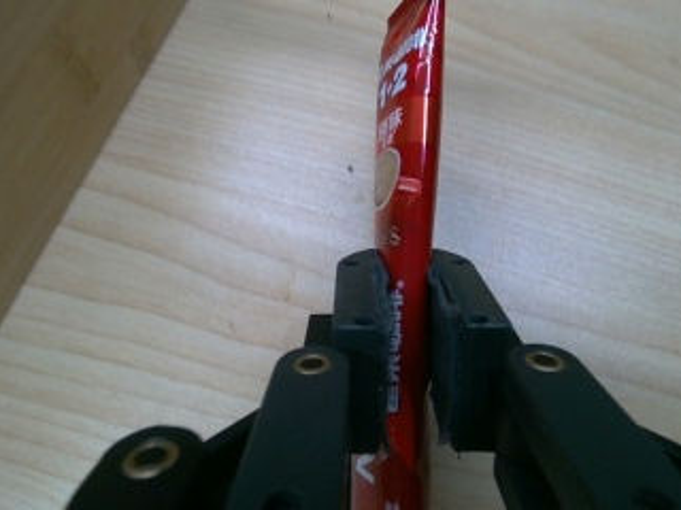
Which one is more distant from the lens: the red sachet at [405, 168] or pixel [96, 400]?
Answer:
pixel [96, 400]
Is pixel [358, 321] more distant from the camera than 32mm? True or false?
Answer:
true
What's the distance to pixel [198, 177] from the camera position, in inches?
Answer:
roughly 5.8in
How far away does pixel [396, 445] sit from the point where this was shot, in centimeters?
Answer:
roughly 8.8cm
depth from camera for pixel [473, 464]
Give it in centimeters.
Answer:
roughly 10.2cm
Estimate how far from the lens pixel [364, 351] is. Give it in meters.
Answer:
roughly 0.075m
